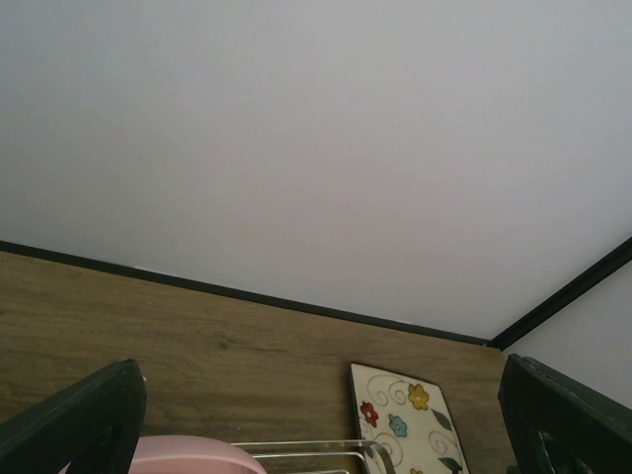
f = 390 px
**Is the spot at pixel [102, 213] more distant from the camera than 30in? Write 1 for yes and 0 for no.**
0

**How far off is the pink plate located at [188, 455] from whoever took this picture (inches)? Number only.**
10

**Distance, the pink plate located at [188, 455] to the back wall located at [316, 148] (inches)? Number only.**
15

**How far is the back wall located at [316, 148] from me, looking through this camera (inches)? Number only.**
20

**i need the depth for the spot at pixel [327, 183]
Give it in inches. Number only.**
22

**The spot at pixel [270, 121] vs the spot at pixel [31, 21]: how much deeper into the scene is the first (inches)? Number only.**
5

